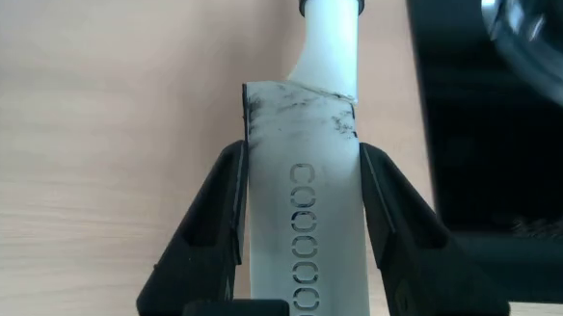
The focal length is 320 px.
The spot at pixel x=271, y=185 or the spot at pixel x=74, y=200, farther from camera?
the spot at pixel x=74, y=200
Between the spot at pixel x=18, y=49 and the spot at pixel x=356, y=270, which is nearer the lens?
the spot at pixel x=356, y=270
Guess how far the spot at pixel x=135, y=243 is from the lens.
23.3 centimeters
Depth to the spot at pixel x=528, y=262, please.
23.5 centimeters
